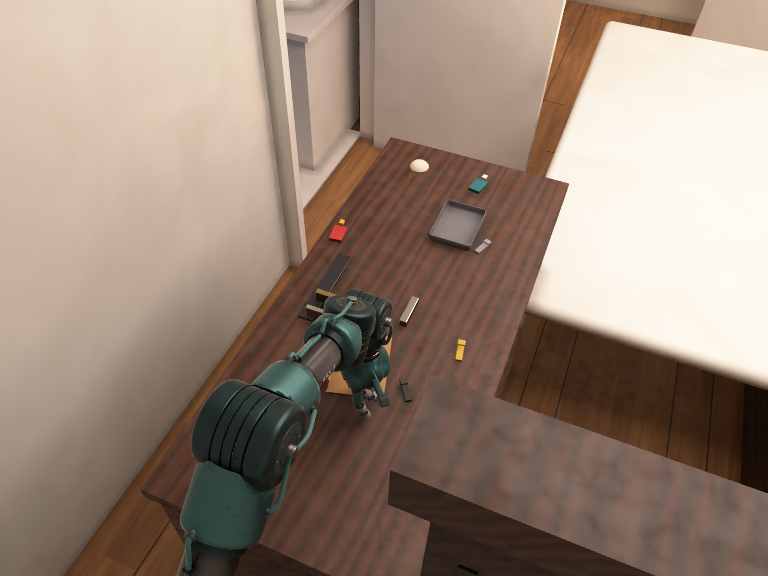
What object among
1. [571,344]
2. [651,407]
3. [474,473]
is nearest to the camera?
[474,473]

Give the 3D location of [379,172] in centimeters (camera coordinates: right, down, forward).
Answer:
(-1.3, -32.6, 179.5)

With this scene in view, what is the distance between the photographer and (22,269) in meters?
1.394

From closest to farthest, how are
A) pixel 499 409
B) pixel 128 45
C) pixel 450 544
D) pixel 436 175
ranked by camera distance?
pixel 499 409 < pixel 450 544 < pixel 128 45 < pixel 436 175

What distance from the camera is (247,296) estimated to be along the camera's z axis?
247.3 cm

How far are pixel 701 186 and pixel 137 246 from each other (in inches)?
75.59

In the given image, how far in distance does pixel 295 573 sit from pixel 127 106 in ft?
3.717

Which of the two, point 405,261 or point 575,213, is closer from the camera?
point 405,261

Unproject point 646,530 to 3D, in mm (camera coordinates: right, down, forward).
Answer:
(240, 221, 581)

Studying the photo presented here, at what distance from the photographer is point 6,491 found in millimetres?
1556

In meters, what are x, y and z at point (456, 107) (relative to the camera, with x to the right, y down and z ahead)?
(0.342, -0.852, 3.004)

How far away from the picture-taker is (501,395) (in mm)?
2302

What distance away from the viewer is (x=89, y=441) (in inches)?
71.18

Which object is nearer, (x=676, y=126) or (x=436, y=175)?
(x=436, y=175)

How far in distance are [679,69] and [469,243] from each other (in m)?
1.884

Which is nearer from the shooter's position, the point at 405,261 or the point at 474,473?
the point at 474,473

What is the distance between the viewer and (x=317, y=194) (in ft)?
10.130

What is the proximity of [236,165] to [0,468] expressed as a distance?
1.105 meters

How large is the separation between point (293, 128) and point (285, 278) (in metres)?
0.705

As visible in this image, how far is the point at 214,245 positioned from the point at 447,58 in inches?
56.13

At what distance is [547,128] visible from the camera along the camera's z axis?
3.506 m

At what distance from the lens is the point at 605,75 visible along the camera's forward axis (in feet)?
9.208

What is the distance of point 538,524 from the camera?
1.911ft
